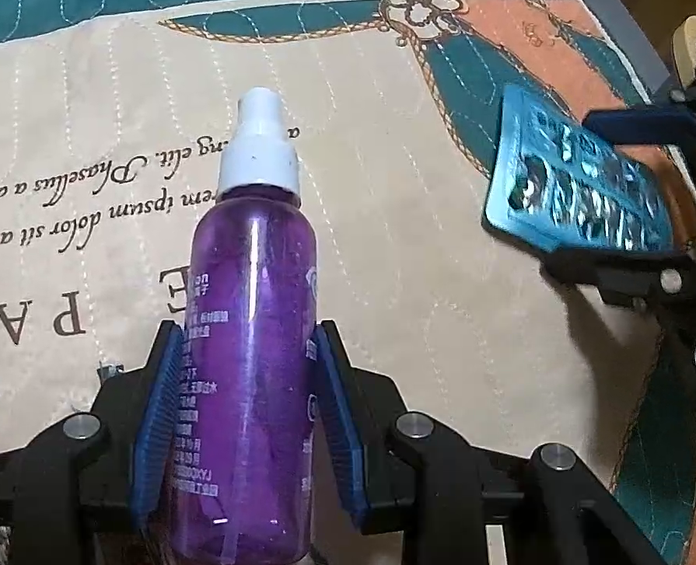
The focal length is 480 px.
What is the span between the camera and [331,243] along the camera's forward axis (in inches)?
5.66

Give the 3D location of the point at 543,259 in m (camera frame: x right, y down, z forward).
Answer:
(0.072, -0.006, 0.165)

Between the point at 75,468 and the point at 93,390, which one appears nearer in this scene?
the point at 75,468

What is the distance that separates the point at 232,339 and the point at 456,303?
0.077 metres

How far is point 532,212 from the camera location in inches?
6.37

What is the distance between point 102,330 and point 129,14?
121 millimetres

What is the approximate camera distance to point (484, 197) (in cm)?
16.6

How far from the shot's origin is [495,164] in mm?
172

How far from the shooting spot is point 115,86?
0.449 ft

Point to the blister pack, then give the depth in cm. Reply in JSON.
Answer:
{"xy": [575, 180], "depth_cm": 16.8}

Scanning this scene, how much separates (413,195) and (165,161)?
0.081 metres

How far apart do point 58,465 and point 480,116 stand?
0.178 meters

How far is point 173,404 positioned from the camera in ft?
0.316

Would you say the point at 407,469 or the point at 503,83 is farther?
the point at 503,83

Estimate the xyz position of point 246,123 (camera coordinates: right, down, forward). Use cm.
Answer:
(-2.8, -4.5, 12.8)

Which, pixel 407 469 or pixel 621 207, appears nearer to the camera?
pixel 407 469

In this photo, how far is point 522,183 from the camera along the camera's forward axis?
16.3 cm

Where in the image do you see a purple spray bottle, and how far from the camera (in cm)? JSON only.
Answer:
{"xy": [250, 396], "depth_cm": 9.9}

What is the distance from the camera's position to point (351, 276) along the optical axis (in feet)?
0.468
